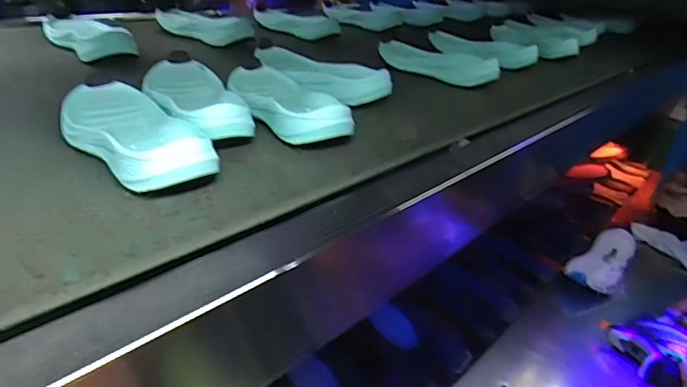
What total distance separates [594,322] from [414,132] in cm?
62.6

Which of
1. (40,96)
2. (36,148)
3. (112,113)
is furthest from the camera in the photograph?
(40,96)

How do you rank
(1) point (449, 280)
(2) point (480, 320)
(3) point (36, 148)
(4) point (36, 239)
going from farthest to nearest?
1. (1) point (449, 280)
2. (2) point (480, 320)
3. (3) point (36, 148)
4. (4) point (36, 239)

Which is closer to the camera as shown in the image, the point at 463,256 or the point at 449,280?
the point at 449,280

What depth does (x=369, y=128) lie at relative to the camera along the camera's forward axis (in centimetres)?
53.8

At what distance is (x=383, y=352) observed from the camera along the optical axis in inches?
33.11

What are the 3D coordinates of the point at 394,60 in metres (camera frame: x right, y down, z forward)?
(0.085, -0.223, 0.817)

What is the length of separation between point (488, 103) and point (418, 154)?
0.765ft

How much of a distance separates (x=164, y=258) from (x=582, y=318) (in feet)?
2.89

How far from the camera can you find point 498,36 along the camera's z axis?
1097mm

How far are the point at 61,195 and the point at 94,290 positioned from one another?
0.11 m

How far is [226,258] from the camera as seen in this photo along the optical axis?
0.31 meters

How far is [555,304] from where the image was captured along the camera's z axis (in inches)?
40.05

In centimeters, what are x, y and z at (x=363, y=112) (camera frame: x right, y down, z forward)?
(2.4, -9.8, 58.5)

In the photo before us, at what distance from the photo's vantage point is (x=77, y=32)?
664 millimetres

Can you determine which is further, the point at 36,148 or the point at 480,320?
the point at 480,320

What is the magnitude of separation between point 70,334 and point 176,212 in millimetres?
128

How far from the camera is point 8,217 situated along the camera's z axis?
1.059 feet

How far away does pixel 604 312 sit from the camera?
0.94 m

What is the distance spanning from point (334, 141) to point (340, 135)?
0.058ft

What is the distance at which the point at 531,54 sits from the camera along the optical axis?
860 mm

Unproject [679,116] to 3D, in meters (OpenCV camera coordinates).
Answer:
(0.857, -0.197, 1.237)
